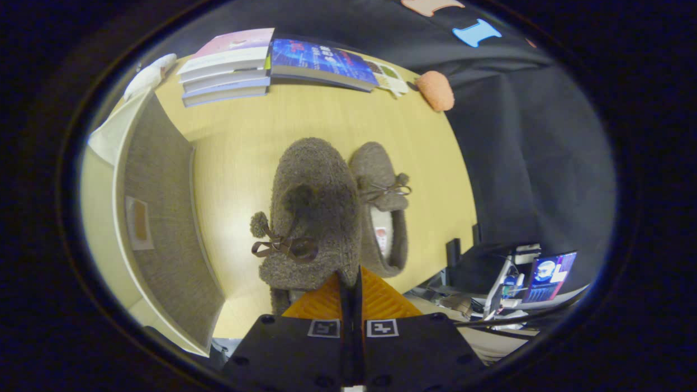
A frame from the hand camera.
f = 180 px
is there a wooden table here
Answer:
yep
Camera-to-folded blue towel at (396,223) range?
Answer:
I can't answer that: there isn't a folded blue towel in the photo.
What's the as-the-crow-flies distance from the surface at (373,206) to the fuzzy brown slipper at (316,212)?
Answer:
146 mm
